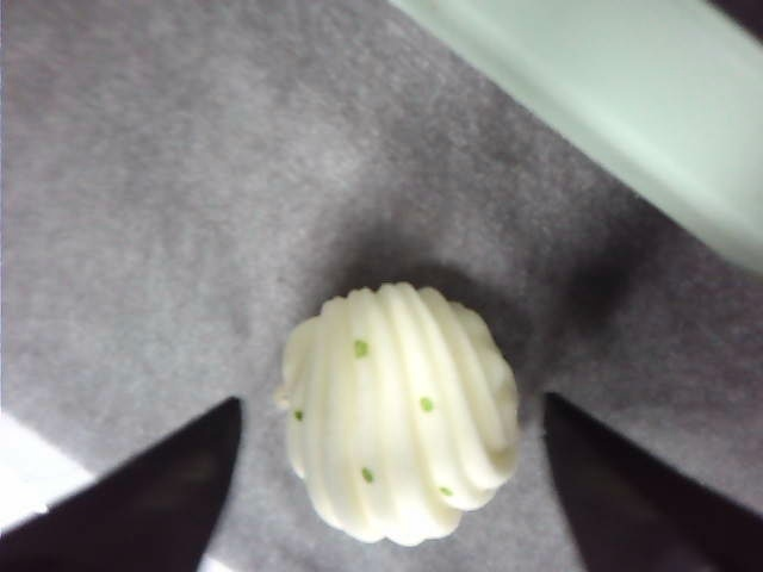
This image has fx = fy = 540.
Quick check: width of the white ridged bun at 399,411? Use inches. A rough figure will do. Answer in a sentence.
Measured across, the white ridged bun at 399,411 comes to 2 in.
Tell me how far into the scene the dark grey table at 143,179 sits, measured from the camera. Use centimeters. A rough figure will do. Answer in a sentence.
The dark grey table at 143,179 has a depth from the camera of 13 cm.
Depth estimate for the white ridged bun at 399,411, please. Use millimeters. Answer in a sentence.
From the viewpoint of this photo, the white ridged bun at 399,411 is 102 mm away.
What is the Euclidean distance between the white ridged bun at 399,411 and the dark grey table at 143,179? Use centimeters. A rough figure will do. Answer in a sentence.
The white ridged bun at 399,411 and the dark grey table at 143,179 sit about 8 cm from each other.
